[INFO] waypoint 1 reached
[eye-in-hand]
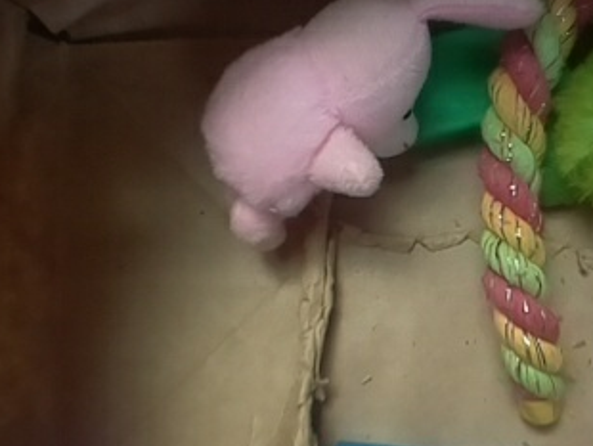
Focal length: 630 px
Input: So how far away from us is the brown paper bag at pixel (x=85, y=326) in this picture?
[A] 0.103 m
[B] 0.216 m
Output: B
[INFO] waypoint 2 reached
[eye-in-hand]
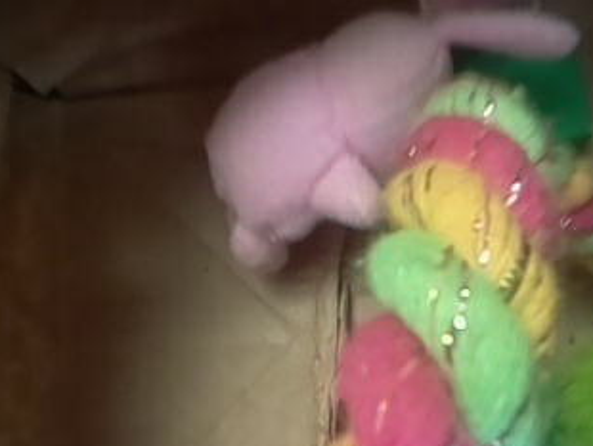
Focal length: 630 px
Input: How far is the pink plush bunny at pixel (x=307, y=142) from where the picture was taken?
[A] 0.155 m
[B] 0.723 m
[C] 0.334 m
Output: A
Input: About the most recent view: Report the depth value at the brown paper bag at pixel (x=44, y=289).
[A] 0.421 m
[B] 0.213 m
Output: B
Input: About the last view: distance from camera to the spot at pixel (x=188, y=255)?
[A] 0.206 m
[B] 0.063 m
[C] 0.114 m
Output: A
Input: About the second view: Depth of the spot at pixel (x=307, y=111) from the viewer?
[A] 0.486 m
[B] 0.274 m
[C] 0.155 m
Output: C
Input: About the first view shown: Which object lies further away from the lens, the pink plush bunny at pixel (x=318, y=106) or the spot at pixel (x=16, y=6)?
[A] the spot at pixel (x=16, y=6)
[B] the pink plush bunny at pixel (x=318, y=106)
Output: A
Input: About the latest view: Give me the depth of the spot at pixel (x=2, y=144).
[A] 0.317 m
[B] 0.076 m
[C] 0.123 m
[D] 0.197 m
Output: D
